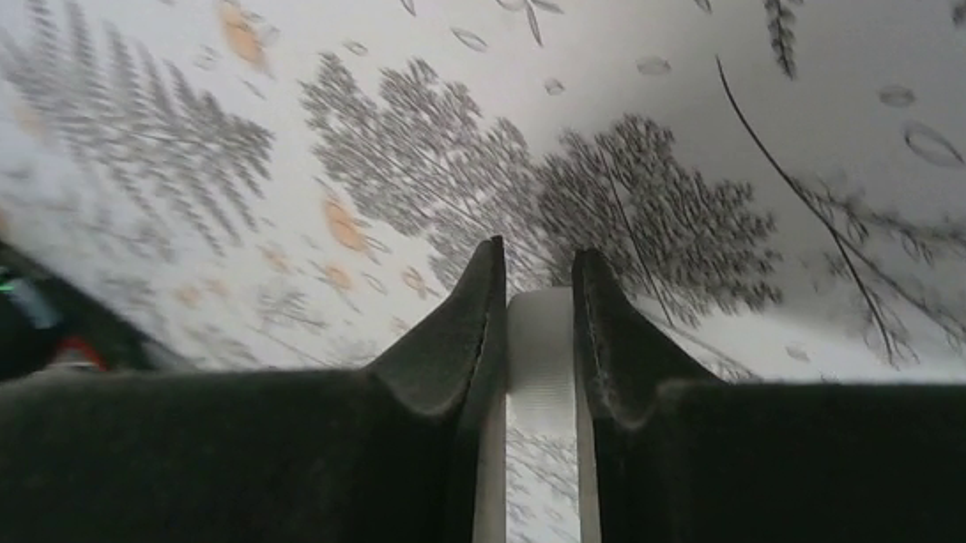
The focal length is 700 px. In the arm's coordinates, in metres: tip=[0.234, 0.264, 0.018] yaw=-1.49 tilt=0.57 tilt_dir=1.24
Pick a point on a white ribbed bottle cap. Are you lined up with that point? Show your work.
White ribbed bottle cap: at (538, 359)
Going straight down, the gripper lands at: (561, 243)
Offset right in the image ~ 0.008 m, ignoring height (the point only appears left of the landing spot because of the viewpoint)
Offset up in the image ~ -0.010 m
Image right, in the arm's axes = (cos(yaw), sin(yaw)) = (cos(-1.49), sin(-1.49)) = (0.081, -0.997)
Image up, in the arm's axes = (-sin(yaw), cos(yaw)) = (0.997, 0.081)
Move = offset right * image right + offset up * image up = 0.008 * (0.081, -0.997) + (-0.010) * (0.997, 0.081) = (-0.009, -0.009) m
Goal = tip + move = (0.234, 0.264) + (-0.009, -0.009) = (0.225, 0.255) m
Length of the move = sqrt((-0.009)**2 + (-0.009)**2) = 0.013 m
Lined up (within 0.02 m)? 0.013 < 0.02, so yes
